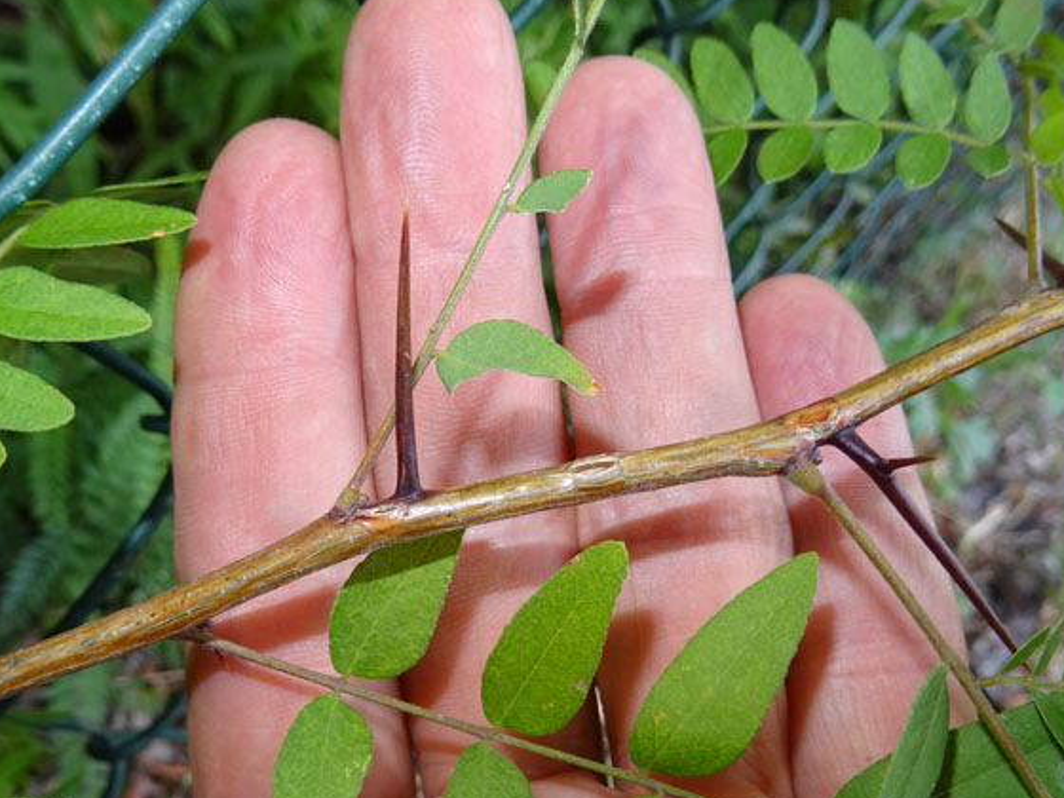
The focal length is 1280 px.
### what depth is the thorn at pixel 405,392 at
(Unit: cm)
12.1 cm.

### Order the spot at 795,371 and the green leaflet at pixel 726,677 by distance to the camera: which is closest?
That would be the green leaflet at pixel 726,677.

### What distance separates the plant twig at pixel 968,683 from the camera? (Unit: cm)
Approximately 11.9 cm.

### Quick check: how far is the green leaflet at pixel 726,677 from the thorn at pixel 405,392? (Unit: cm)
Somewhere around 4.1 cm.

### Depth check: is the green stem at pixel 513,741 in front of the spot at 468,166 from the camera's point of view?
Yep.

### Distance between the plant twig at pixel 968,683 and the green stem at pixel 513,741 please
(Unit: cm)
I get 4.3 cm.

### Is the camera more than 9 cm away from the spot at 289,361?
Yep.

